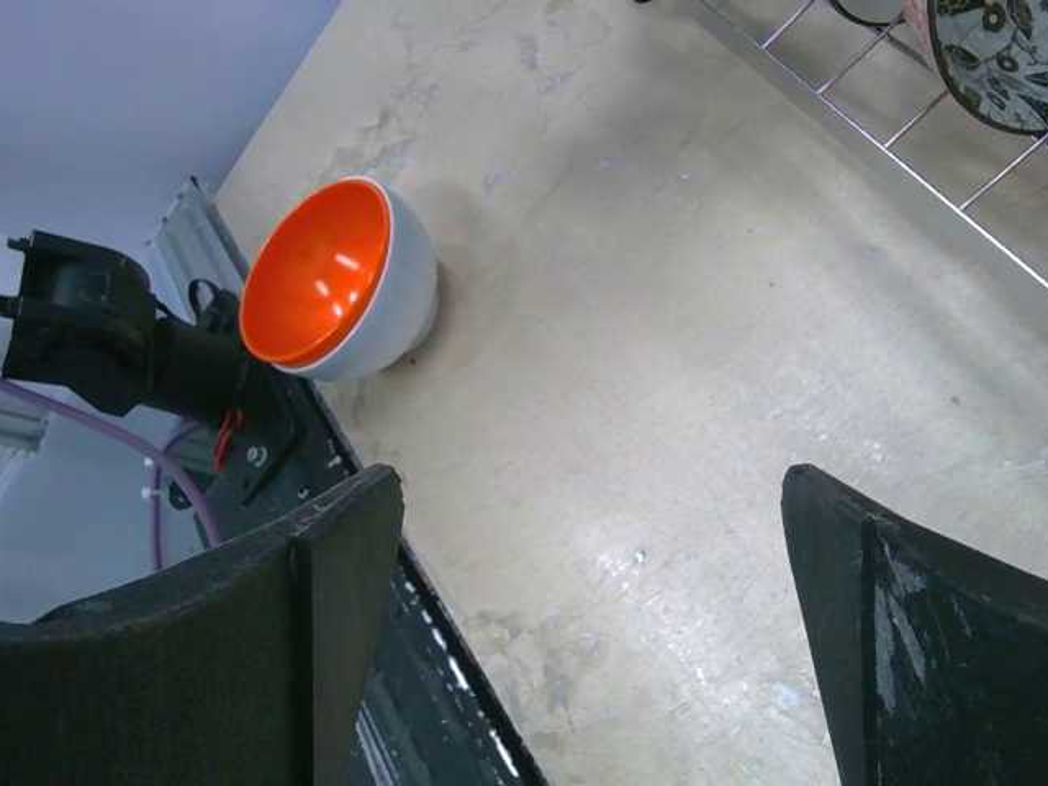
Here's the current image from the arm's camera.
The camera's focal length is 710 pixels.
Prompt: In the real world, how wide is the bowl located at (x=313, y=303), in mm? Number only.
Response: 116

